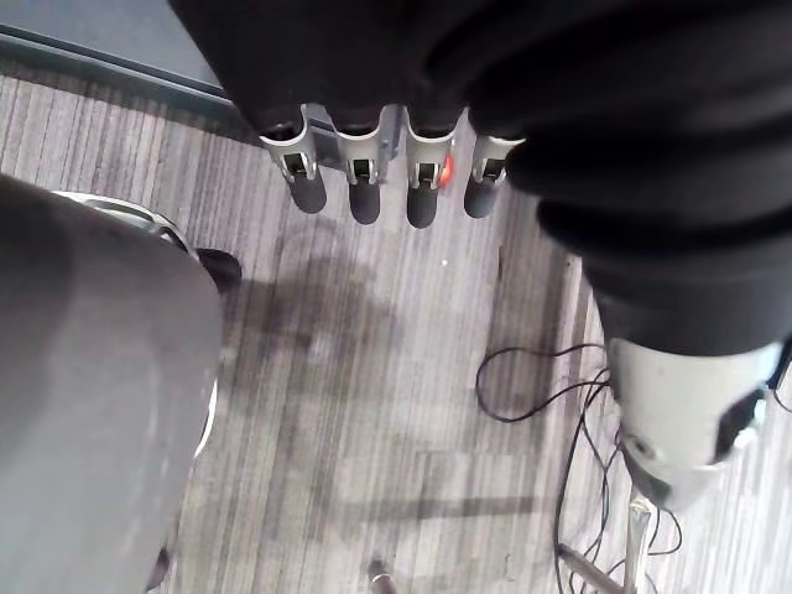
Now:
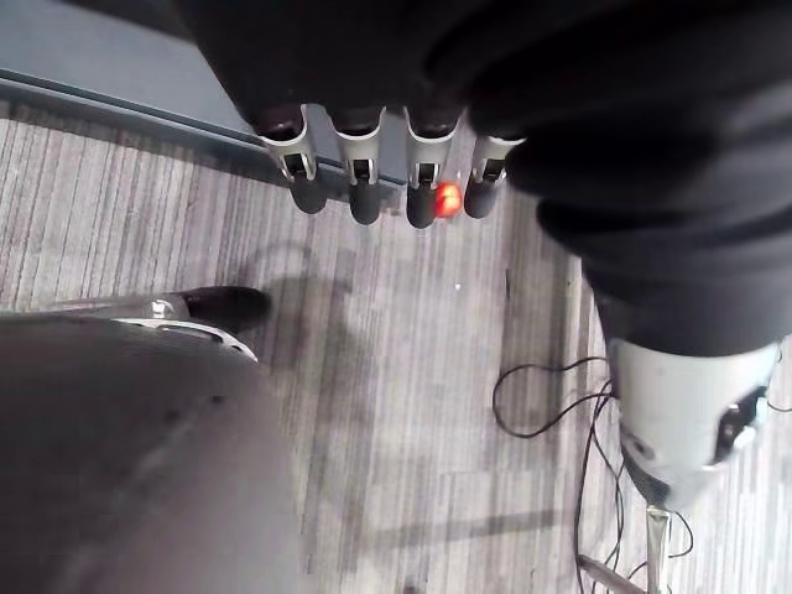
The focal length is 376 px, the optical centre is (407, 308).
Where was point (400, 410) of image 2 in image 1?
[376, 385]
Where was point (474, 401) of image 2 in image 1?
[456, 381]
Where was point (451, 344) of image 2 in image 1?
[434, 321]
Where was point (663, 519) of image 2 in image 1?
[646, 514]
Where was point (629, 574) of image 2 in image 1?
[610, 568]
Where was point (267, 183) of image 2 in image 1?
[243, 143]
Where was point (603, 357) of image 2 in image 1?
[600, 344]
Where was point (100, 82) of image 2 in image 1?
[55, 27]
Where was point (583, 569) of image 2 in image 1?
[561, 559]
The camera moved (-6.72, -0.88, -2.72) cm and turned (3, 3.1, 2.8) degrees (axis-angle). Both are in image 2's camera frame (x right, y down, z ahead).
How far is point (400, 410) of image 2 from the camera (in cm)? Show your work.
Match in image 1: (376, 385)
Lens distortion: small
Corrected for the turn = (376, 385) rotated by (-3, -3.1, -2.8) degrees = (359, 408)
Disparity in x = 359 − 400 = -41 px
Pixels from centre = 359 − 407 = -48 px
Depth = (focal length × move right − pixels from centre × move ahead) / disparity = (376 × (-6.72) − (-48) × (-2.72)) / (-41) = (-2526.72 − 130.56) / (-41) = -2657.28 / (-41) = 64.8 cm
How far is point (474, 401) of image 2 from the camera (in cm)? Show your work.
Match in image 1: (456, 381)
Lens distortion: small
Corrected for the turn = (456, 381) rotated by (-3, -3.1, -2.8) degrees = (440, 399)
Disparity in x = 440 − 474 = -34 px
Pixels from centre = 440 − 407 = 33 px
Depth = (focal length × move right − pixels from centre × move ahead) / disparity = (376 × (-6.72) − 33 × (-2.72)) / (-34) = (-2526.72 − (-89.76)) / (-34) = -2436.96 / (-34) = 71.7 cm
